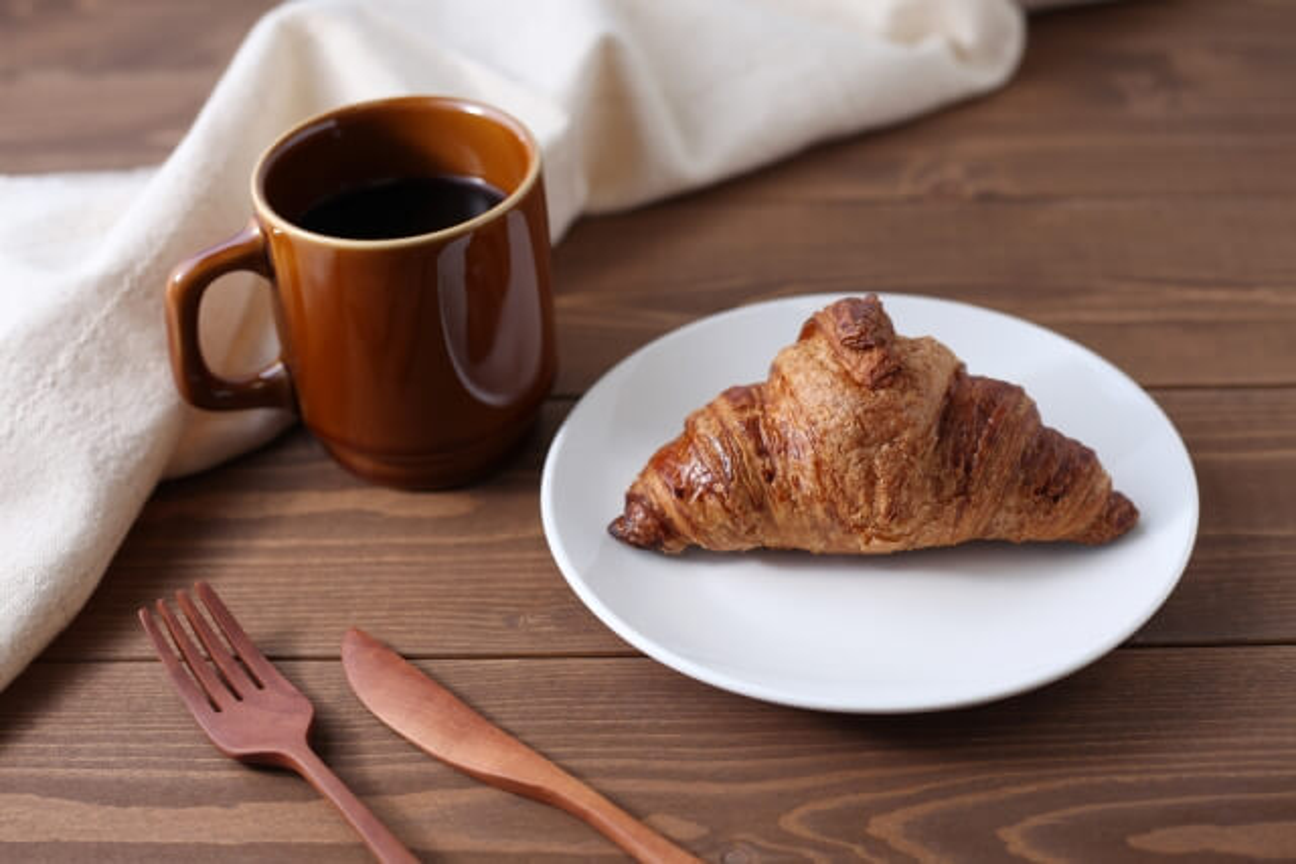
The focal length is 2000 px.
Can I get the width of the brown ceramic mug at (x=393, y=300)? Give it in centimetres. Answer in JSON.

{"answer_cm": 10.7}

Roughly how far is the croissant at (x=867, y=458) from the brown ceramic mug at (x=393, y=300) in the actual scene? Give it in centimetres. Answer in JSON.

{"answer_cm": 13.4}

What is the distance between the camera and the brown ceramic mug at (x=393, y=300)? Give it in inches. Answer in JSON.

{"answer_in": 21.2}

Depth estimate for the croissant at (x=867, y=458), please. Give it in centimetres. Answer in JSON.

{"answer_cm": 51.8}

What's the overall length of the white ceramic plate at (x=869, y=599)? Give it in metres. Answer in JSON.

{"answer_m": 0.170}

